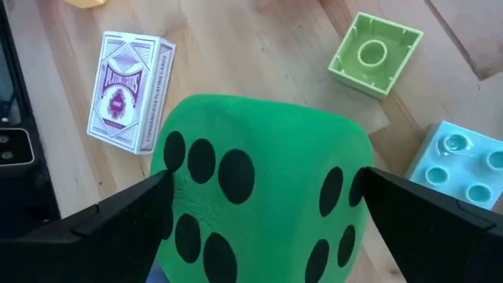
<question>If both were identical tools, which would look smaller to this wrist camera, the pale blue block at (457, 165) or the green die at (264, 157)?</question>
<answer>The pale blue block.</answer>
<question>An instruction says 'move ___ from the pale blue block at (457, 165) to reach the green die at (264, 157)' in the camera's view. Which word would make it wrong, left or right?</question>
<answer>Right.</answer>
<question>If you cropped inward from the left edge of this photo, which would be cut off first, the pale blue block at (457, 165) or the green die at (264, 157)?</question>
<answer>The green die.</answer>
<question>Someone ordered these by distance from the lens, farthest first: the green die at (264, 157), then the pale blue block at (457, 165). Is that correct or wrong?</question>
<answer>Wrong.</answer>
